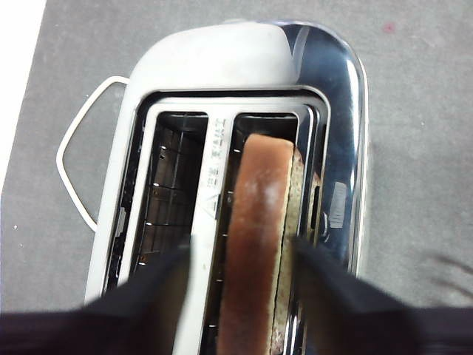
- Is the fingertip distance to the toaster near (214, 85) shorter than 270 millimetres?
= Yes
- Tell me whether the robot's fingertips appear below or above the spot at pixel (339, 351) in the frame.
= Above
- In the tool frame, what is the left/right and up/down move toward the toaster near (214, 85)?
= Left 17 millimetres and up 53 millimetres
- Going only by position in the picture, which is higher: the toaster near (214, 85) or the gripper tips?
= The toaster near (214, 85)
